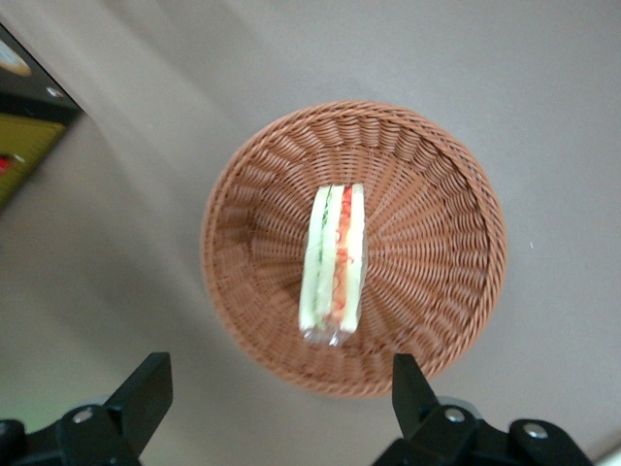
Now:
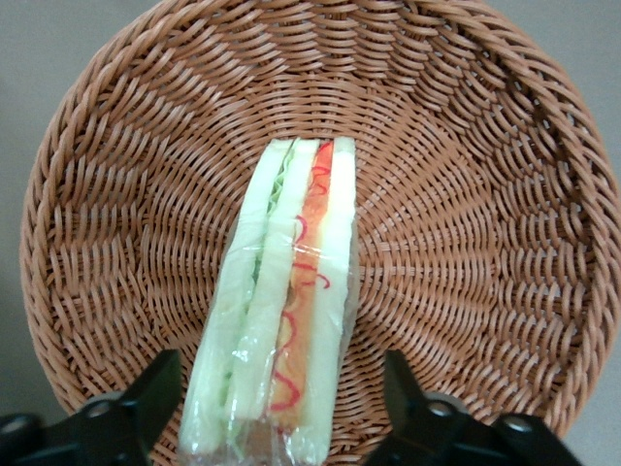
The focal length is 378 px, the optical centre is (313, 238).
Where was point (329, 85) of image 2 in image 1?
[347, 153]
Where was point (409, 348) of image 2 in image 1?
[403, 292]
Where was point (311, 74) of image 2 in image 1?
[337, 147]
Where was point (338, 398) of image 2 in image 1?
[366, 323]
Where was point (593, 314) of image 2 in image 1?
[490, 265]
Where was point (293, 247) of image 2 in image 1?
[335, 245]
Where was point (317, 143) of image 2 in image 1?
[343, 187]
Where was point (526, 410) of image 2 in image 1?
[464, 318]
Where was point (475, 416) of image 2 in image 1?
[440, 325]
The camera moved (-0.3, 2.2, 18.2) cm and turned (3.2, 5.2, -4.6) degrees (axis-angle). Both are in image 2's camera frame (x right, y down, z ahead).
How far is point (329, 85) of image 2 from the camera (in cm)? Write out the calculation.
Match in image 1: (347, 153)
Lens distortion: small
With the camera's turn undone = (347, 153) rotated by (-3.2, -5.2, 4.6) degrees = (318, 177)
Disparity in y = 177 − 85 = 92 px
Pixels from centre = 177 − 238 = -61 px
Depth = (focal length × move down − pixels from centre × move ahead) / disparity = (378 × 2.2 − (-61) × 18.2) / 92 = (831.6 − (-1110.2)) / 92 = 1941.8 / 92 = 21.1 cm
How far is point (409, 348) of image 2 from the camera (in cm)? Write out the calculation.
Match in image 1: (403, 292)
Lens distortion: small
With the camera's turn undone = (403, 292) rotated by (-3.2, -5.2, 4.6) degrees = (363, 318)
Disparity in x = 363 − 409 = -46 px
Pixels from centre = 363 − 313 = 50 px
Depth = (focal length × move right − pixels from centre × move ahead) / disparity = (378 × (-0.3) − 50 × 18.2) / (-46) = (-113.4 − 910) / (-46) = -1023.4 / (-46) = 22.2 cm
